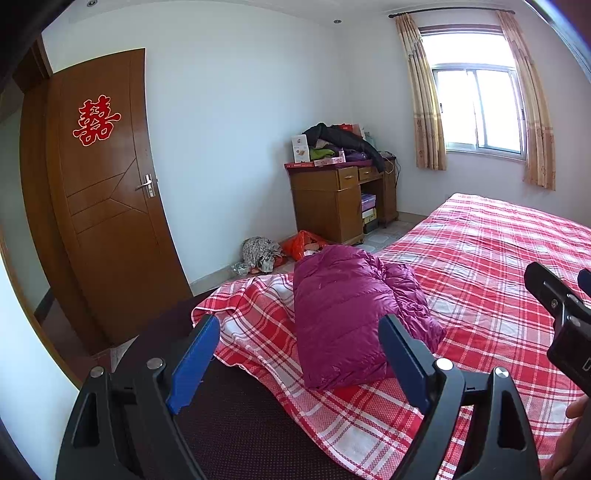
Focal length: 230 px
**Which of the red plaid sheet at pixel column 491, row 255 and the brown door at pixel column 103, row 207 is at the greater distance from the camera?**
The brown door.

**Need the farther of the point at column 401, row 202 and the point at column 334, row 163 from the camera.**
The point at column 401, row 202.

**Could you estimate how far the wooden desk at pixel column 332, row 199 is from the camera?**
~1.80 metres.

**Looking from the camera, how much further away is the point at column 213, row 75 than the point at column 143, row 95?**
~0.38 metres.

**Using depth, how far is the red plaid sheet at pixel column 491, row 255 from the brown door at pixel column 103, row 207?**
~1.91 metres.

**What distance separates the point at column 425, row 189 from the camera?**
~2.17 metres.

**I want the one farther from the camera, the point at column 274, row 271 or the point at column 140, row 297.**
The point at column 274, row 271.

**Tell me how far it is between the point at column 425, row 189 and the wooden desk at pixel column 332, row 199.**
~1.22 metres.

